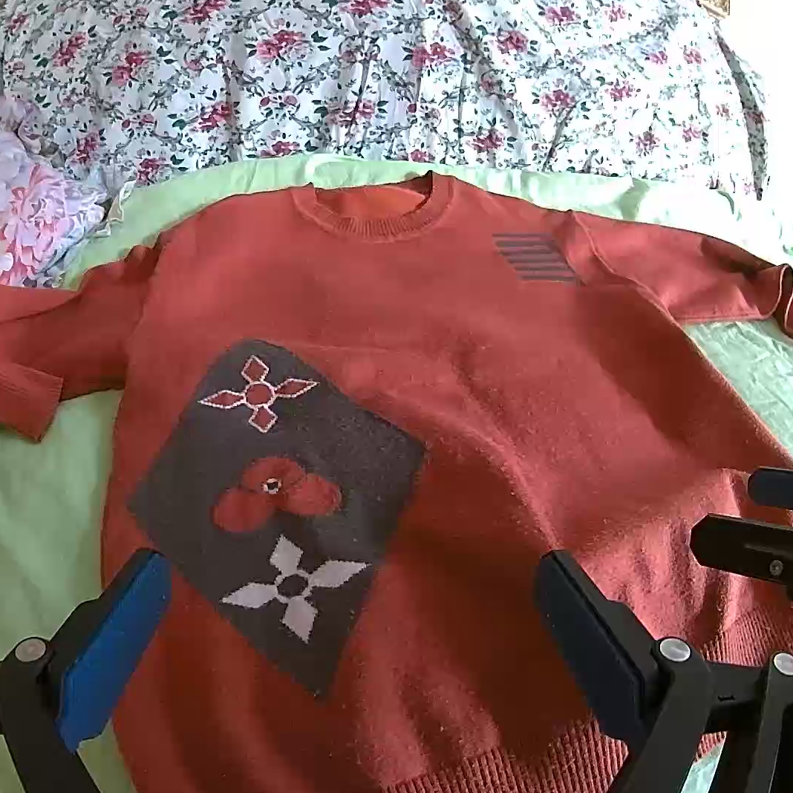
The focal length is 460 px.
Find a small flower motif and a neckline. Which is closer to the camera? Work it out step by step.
Small flower motif: at (272, 485), depth ≈ 25.4 cm
Neckline: at (400, 226), depth ≈ 44.3 cm
Compare the depths: 25.4 < 44.3
Closer to the camera: small flower motif
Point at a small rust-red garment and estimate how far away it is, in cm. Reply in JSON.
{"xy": [384, 397], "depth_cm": 29.5}
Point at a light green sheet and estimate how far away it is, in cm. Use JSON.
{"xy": [4, 552], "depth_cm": 21.7}
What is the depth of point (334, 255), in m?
0.415
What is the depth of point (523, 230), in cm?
45.4
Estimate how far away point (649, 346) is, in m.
0.331
